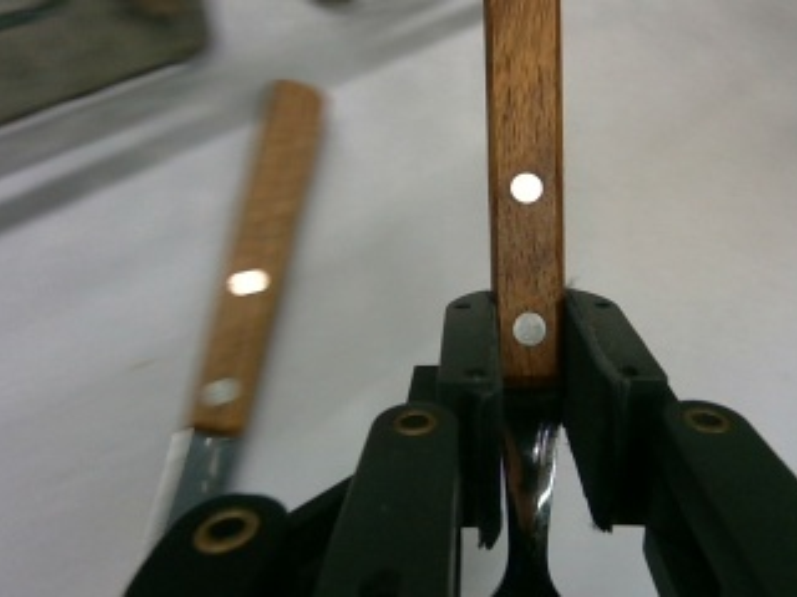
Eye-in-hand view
Check the length of the riveted wooden handle at [252, 274]. Use mm. Just the number.
96
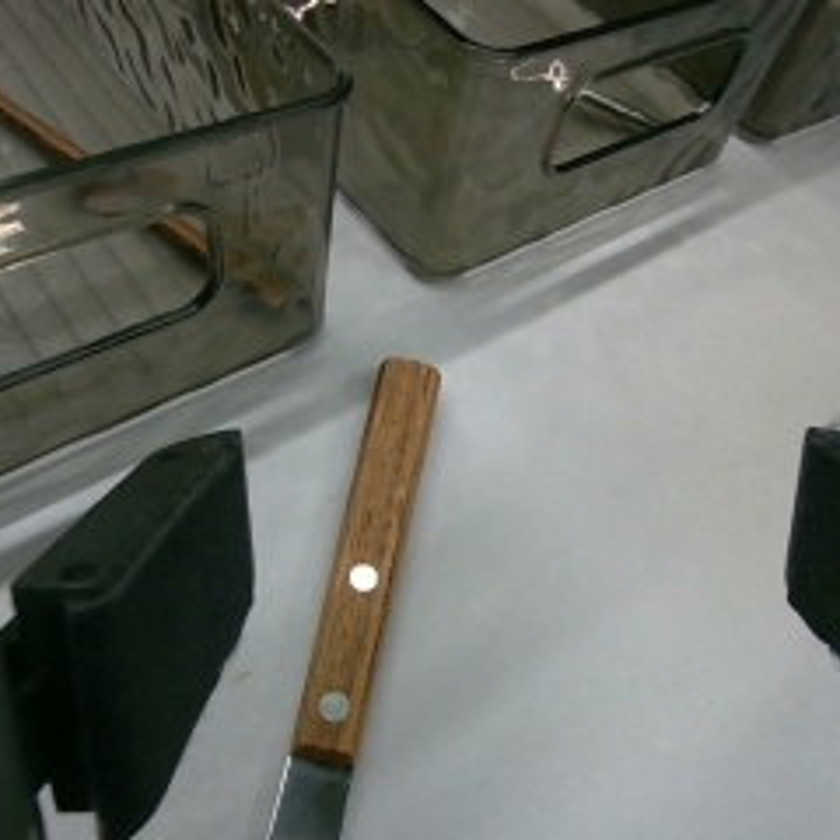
Check the length of the handle at [407, 386]. Use mm. Just the number.
96
